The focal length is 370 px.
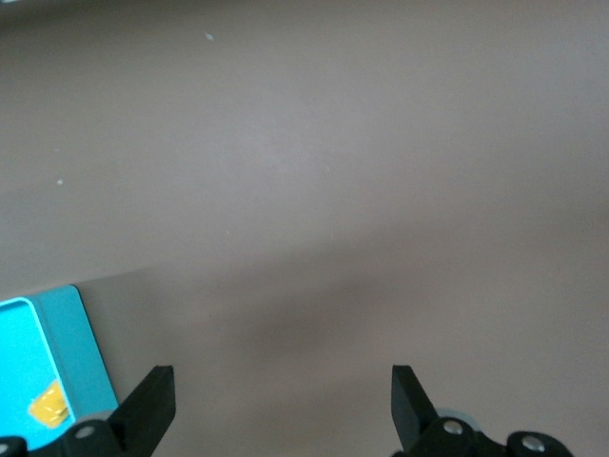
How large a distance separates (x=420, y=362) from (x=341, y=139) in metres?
0.354

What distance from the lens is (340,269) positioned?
1.763ft

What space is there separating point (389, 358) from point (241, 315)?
0.233 meters

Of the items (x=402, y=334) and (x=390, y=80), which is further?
(x=402, y=334)

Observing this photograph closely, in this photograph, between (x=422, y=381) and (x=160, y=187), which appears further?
(x=422, y=381)

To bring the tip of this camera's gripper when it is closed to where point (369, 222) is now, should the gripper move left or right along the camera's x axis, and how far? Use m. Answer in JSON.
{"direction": "right", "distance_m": 0.100}

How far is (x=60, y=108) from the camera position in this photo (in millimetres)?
492

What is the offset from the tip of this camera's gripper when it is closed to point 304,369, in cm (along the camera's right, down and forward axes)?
(0.7, 14.4, 39.0)

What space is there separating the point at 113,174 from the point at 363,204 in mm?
350

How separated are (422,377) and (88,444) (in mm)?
547

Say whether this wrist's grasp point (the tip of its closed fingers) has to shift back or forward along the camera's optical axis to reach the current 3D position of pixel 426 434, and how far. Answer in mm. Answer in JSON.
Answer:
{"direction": "back", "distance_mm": 61}

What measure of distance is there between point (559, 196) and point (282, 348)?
1.536 ft

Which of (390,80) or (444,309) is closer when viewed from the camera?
(390,80)

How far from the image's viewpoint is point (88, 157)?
50.2 centimetres

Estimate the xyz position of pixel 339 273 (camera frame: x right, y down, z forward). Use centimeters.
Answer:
(4.6, 6.0, 53.8)

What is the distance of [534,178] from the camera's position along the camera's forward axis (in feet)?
1.749

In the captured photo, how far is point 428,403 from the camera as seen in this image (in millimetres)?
119

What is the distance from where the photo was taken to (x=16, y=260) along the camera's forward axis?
516 mm

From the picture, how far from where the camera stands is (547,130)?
20.68 inches

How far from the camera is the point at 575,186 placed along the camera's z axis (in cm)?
53.7

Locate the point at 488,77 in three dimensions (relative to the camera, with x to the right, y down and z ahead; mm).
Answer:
(253, -217, 512)

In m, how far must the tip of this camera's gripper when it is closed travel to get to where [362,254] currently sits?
0.384

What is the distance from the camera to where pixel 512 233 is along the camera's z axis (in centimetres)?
54.2

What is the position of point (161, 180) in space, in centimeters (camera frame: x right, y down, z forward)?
(-20.3, -7.2, 51.0)

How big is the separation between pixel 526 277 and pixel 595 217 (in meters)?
0.134
